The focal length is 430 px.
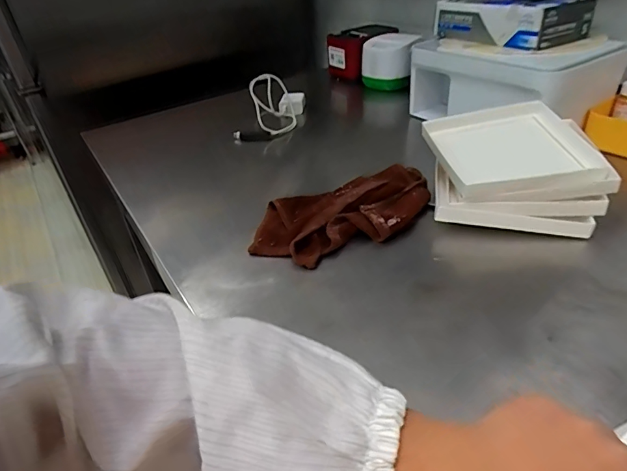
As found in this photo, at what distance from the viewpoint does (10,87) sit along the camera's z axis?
2147mm

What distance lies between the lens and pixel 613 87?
0.727 meters

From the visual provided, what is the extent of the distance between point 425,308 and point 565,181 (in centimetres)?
24.2

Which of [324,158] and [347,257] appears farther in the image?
[324,158]

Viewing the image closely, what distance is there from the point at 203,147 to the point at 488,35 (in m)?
0.781

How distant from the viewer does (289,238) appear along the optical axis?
553mm

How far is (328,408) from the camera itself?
0.232 m

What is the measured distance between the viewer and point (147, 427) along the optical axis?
0.779ft

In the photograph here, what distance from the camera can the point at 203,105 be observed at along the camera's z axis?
1.072 m

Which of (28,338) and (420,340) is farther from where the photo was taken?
(420,340)

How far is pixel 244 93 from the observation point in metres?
1.107

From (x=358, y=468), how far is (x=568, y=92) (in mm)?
673

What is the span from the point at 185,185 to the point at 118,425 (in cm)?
116.4

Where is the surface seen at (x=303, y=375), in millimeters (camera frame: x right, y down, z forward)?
(-6, 79, 242)

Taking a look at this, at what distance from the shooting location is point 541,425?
23.8cm

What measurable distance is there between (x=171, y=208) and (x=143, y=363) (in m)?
1.212

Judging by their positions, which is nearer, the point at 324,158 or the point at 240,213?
the point at 324,158

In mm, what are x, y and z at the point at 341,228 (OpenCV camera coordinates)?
(36, -10, 560)

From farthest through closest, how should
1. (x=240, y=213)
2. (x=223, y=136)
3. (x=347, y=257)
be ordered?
(x=240, y=213), (x=223, y=136), (x=347, y=257)

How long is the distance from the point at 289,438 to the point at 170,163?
114.0cm

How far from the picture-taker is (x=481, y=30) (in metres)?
0.759

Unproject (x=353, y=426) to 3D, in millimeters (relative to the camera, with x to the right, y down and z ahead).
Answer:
(21, 101, 228)

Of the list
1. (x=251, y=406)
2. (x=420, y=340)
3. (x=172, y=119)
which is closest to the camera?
(x=251, y=406)
